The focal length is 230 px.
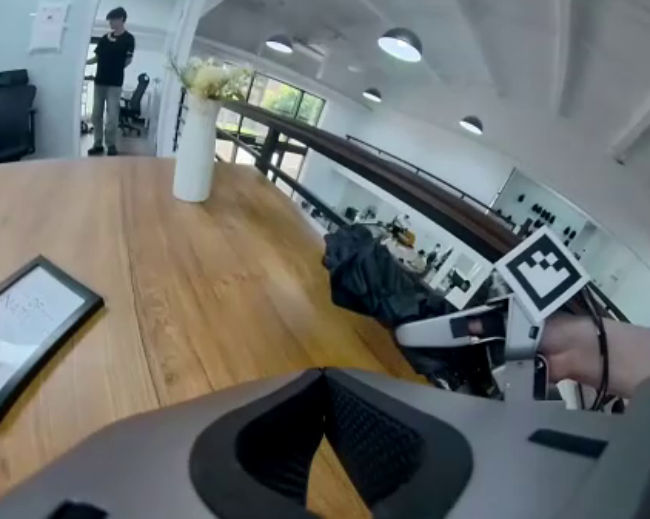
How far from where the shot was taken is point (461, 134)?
511.9 cm

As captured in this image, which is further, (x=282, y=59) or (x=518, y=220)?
(x=518, y=220)

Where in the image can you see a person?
(110, 77)

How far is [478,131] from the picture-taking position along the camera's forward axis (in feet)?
12.855

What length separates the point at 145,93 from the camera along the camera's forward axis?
2.822 metres

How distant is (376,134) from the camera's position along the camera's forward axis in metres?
6.661

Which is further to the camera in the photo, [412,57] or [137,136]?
[137,136]

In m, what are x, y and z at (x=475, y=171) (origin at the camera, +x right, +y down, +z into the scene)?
(3.816, -2.209, 5.155)

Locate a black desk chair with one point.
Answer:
(5, 120)

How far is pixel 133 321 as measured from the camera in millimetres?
234

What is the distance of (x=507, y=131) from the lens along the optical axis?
427.5 cm

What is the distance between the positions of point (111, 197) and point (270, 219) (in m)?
0.380

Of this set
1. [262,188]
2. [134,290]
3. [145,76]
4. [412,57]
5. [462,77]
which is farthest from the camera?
[462,77]

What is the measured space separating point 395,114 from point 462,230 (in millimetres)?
7224

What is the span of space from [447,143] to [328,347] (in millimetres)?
6804

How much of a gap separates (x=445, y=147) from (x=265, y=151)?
6136mm

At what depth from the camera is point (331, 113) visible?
6.635 m

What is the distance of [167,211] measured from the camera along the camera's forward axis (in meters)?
0.433

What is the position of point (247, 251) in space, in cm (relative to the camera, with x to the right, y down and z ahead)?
(-15.0, -1.5, 43.4)
